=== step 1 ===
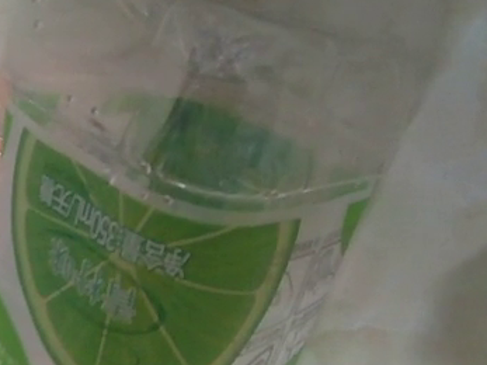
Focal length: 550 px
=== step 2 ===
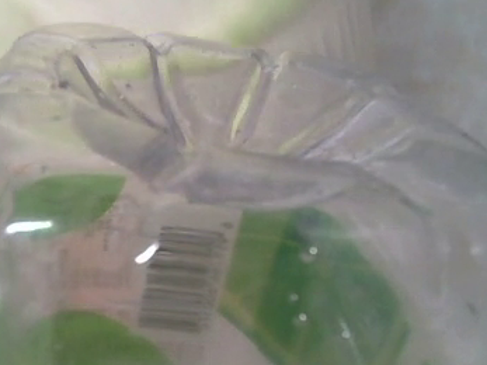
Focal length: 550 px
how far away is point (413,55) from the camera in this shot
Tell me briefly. 0.486 meters, roughly.
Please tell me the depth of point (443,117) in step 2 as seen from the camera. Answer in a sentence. I'd say 0.443 meters.
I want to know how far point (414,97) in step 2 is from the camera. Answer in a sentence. The camera is 0.460 meters from point (414,97) in step 2.
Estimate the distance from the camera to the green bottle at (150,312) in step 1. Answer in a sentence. That's 0.074 meters.
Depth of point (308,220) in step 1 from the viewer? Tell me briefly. 0.081 meters or so.
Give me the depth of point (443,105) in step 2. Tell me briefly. 0.449 meters from the camera.
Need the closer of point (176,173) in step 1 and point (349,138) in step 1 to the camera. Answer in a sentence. Point (176,173) in step 1 is the nearer one.
